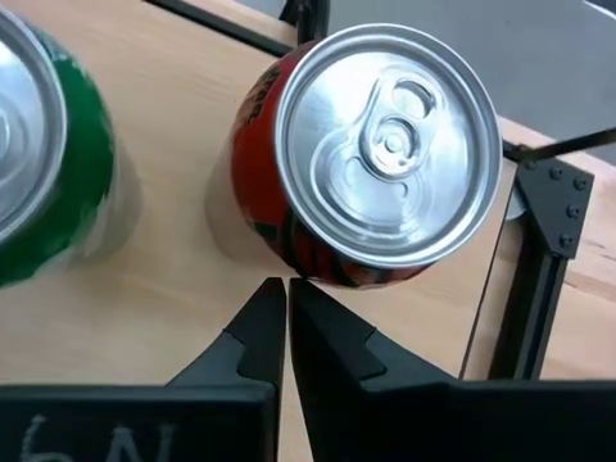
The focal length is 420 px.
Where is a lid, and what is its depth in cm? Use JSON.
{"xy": [389, 140], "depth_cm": 8.6}
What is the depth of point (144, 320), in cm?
19.8
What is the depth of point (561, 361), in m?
0.286
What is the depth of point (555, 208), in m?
0.269
